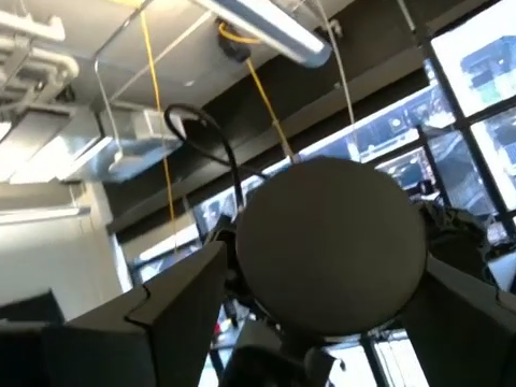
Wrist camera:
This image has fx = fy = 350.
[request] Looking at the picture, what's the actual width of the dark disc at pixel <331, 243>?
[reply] about 4.5 centimetres
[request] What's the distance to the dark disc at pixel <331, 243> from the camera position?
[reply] about 8.8 centimetres
